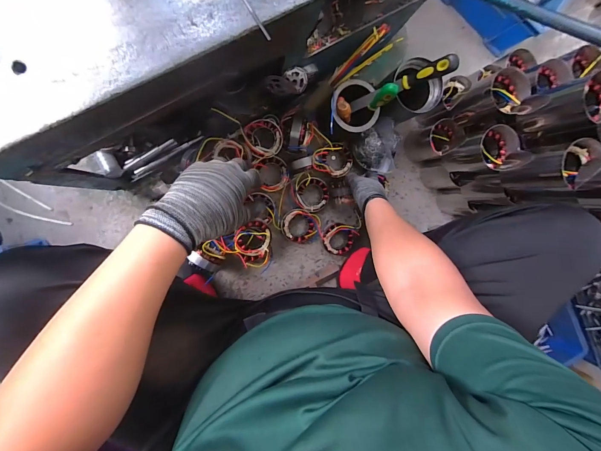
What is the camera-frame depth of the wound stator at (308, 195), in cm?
80.6
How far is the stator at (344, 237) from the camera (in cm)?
82.7
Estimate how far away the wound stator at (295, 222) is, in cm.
80.3
